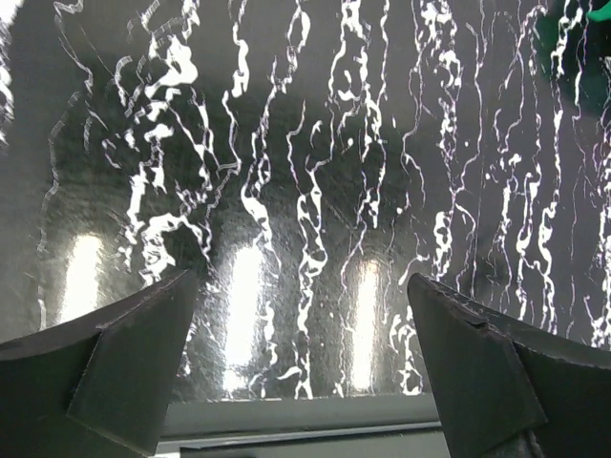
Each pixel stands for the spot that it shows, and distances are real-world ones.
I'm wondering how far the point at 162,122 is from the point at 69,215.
approx. 105 mm
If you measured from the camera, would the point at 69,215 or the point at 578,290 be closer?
the point at 69,215
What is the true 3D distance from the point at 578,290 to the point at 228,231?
approx. 480 mm
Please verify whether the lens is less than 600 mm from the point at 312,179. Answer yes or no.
yes
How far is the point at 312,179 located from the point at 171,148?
approx. 132 mm
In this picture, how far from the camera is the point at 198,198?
approx. 323 mm
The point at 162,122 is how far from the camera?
approx. 314 mm
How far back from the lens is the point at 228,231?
approx. 333 mm
